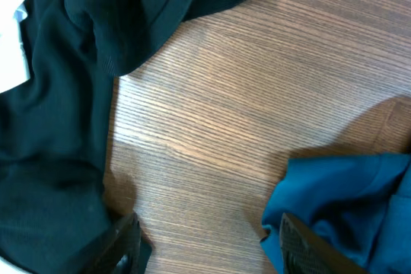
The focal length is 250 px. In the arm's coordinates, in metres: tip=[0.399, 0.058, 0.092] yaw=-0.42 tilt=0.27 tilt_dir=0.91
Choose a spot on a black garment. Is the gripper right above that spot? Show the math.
Black garment: pixel (37, 152)
Spot straight below the gripper: (202, 155)
Offset right in the picture ≈ -0.117 m
Offset up in the picture ≈ 0.006 m
Picture right, in the arm's axes = (cos(yaw), sin(yaw)) = (cos(-0.42), sin(-0.42)) = (0.913, -0.408)
Picture up, in the arm's axes = (-sin(yaw), cos(yaw)) = (0.408, 0.913)
Move = offset right × picture right + offset up × picture up = -0.117 × (0.913, -0.408) + 0.006 × (0.408, 0.913) = (-0.104, 0.053) m
New position = tip + move = (0.399, 0.058) + (-0.104, 0.053) = (0.295, 0.111) m
Length of the move = √((-0.104)² + 0.053²) = 0.117 m
Lined up (within 0.02 m)? 0.117 ≥ 0.02, so no
